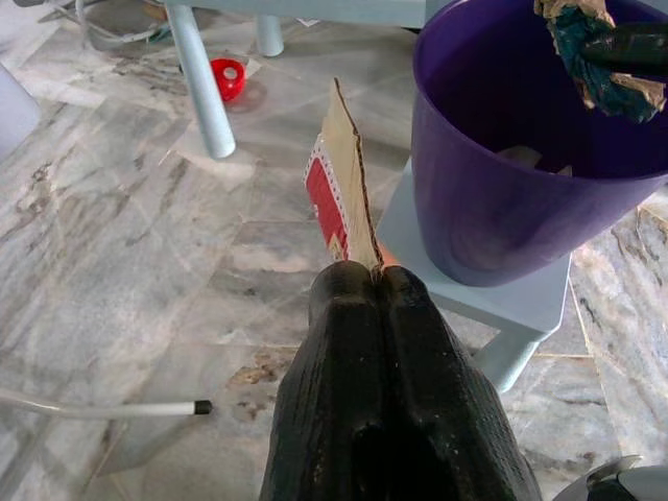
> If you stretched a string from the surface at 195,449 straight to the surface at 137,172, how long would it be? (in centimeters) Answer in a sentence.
From the surface at 195,449 to the surface at 137,172 it is 70 centimeters.
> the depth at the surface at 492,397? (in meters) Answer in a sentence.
The surface at 492,397 sits 0.06 meters from the camera.
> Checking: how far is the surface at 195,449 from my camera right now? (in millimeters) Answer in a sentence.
From where the picture was taken, the surface at 195,449 is about 778 millimeters away.
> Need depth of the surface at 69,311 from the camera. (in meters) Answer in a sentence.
Along the camera's viewing axis, the surface at 69,311 is 0.91 meters out.
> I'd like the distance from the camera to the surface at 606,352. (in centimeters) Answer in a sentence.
The surface at 606,352 appears at a camera distance of 84 centimeters.
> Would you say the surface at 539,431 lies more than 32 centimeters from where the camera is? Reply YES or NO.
YES
